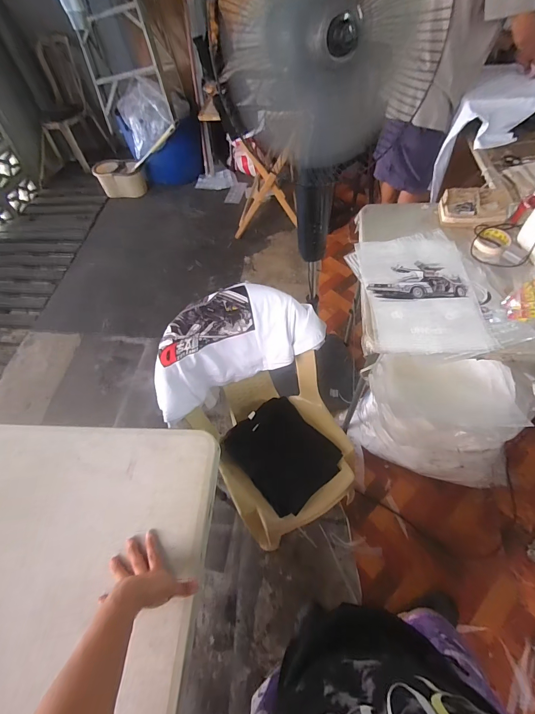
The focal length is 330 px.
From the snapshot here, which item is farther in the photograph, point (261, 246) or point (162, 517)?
point (261, 246)

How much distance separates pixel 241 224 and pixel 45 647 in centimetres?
227.6

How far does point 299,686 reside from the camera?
427mm

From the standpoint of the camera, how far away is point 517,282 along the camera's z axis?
907mm

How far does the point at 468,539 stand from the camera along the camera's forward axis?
1.232m

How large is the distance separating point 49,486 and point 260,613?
919 mm

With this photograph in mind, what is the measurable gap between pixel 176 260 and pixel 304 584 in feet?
6.560

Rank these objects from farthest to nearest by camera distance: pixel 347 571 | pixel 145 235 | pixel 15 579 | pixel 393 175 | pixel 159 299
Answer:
1. pixel 145 235
2. pixel 159 299
3. pixel 393 175
4. pixel 347 571
5. pixel 15 579

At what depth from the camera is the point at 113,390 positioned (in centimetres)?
178.7

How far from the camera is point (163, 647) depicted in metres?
0.540

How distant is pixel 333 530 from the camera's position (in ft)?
4.226

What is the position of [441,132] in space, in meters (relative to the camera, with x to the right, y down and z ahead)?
(0.761, -0.986, 1.440)

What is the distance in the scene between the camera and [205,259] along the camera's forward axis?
230.9 centimetres

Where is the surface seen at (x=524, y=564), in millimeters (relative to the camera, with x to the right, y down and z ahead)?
(927, 749, 1193)

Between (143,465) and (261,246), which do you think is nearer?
(143,465)

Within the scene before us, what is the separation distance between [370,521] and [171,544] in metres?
0.955

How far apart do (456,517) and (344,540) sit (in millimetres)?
442

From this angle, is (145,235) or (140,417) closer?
(140,417)

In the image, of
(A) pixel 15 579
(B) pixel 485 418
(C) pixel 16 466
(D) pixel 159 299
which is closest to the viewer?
(A) pixel 15 579

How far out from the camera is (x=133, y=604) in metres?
0.459

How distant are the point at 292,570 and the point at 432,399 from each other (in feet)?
2.899

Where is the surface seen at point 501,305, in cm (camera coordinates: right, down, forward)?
(61.3, -13.5, 86.4)

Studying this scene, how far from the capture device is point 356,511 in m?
1.328
